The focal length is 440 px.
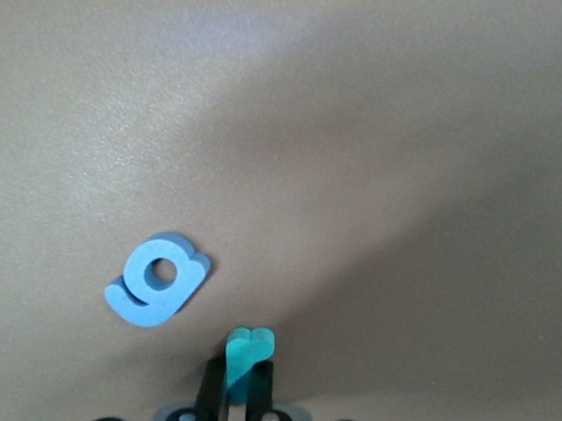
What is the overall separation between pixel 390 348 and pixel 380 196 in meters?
0.055

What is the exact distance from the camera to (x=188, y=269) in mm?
141

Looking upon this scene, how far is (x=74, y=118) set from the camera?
0.142 m

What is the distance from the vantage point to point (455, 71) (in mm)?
139

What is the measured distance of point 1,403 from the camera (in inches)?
6.31

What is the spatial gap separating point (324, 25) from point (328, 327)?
100 mm

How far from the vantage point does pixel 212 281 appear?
0.151 meters

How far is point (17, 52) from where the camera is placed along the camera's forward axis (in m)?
0.139

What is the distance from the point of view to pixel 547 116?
0.141m

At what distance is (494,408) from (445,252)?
0.210ft

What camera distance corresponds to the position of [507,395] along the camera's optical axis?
158 mm

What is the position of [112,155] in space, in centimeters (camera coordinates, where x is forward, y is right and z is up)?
(14.4, -5.6, 1.8)

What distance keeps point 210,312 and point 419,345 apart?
7.6 centimetres

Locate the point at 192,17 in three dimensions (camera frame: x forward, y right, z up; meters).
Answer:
(0.137, -0.028, 0.060)

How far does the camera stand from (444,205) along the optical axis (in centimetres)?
14.6

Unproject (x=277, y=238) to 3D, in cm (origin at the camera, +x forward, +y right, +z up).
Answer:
(14.9, -0.1, -0.9)

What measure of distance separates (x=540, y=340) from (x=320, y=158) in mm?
102

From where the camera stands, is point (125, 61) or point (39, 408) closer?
point (125, 61)

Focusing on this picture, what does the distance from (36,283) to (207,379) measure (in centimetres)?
7.1
